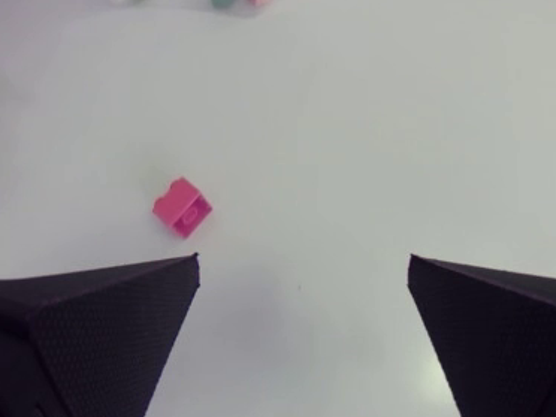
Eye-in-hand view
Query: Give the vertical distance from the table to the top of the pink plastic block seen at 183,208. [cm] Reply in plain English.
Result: Measured up from the table, the highest point of the pink plastic block seen at 183,208 is at 3.2 cm.
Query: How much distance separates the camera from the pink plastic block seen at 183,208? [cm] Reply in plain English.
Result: In this image, the depth of the pink plastic block seen at 183,208 is roughly 20.7 cm.
